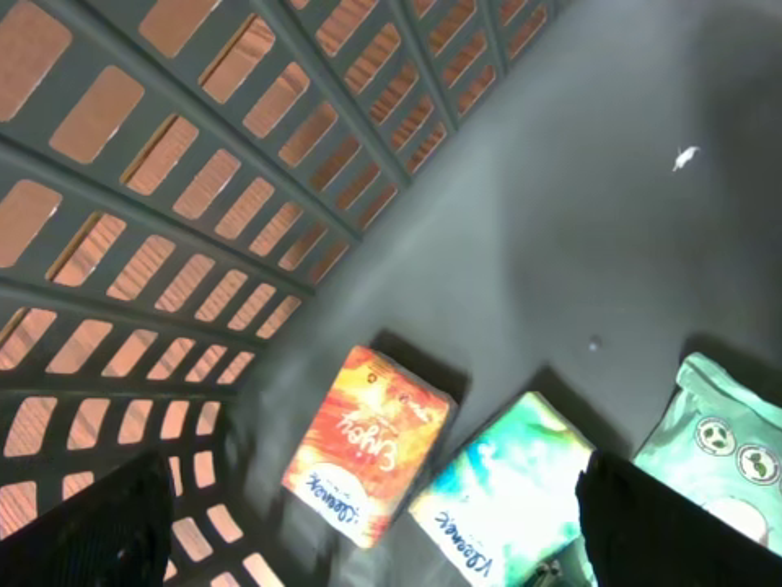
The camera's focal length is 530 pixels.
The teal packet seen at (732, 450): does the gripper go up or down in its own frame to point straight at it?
Down
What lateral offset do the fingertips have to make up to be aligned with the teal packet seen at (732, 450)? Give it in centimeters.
Right 13.0 centimeters
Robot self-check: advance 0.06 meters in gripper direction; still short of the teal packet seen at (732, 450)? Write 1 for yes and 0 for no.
1
